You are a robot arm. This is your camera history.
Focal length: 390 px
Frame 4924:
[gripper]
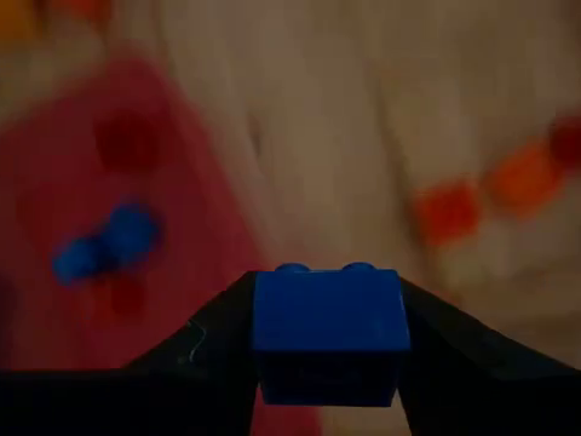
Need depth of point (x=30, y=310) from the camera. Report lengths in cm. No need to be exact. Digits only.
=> 31
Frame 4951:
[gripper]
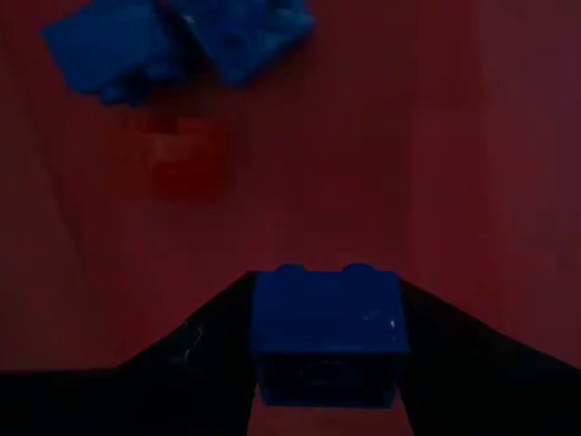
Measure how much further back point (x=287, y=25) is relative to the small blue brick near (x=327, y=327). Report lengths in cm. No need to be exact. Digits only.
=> 4
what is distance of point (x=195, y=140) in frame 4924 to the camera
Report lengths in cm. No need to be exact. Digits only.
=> 28
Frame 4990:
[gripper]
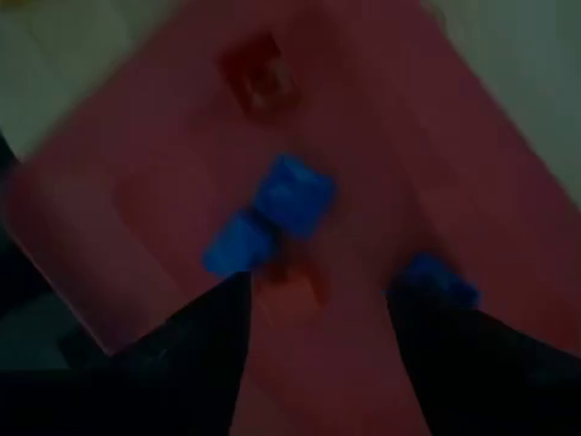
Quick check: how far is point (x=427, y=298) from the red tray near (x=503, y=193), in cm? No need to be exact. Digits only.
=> 14
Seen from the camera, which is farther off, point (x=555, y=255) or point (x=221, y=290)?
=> point (x=555, y=255)
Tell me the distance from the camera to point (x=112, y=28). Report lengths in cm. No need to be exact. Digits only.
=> 22
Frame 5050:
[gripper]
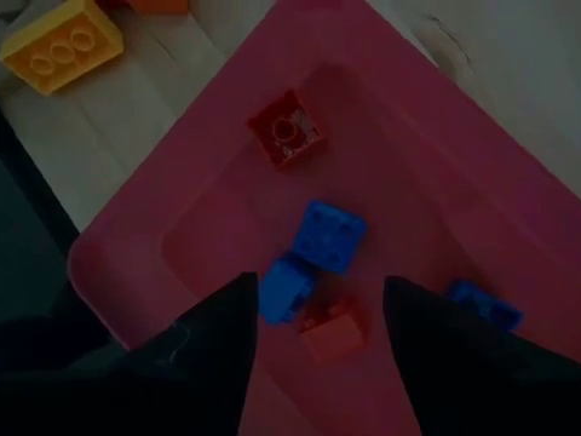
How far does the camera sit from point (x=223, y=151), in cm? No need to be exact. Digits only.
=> 24
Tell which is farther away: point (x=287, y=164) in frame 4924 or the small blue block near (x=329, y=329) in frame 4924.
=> point (x=287, y=164) in frame 4924
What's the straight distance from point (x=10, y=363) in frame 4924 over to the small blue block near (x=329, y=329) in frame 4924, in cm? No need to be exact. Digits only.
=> 34
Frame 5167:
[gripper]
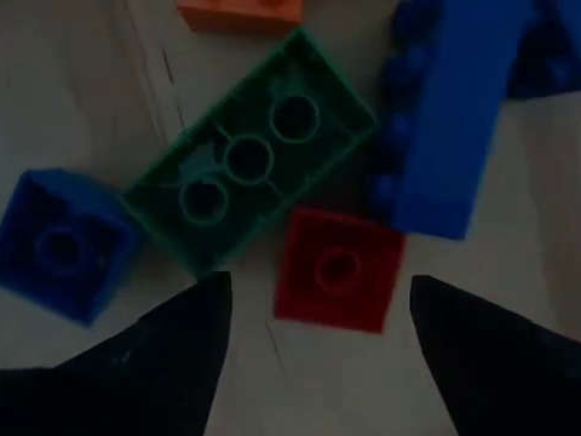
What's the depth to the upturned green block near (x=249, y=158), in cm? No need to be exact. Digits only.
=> 10
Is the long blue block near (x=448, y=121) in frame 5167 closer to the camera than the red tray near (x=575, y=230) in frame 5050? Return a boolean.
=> True
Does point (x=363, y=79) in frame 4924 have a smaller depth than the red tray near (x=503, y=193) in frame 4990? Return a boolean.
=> False
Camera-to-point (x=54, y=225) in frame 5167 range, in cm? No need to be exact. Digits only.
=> 10
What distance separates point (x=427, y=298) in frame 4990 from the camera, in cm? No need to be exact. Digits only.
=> 9
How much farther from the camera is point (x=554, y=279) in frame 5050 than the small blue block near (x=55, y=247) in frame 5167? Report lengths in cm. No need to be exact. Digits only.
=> 10
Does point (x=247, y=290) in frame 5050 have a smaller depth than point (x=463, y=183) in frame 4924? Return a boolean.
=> True
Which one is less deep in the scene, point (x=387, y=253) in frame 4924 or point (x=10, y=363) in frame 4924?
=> point (x=387, y=253) in frame 4924
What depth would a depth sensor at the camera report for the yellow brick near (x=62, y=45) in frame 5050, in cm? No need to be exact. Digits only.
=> 23
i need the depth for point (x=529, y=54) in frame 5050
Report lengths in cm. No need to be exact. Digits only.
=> 20
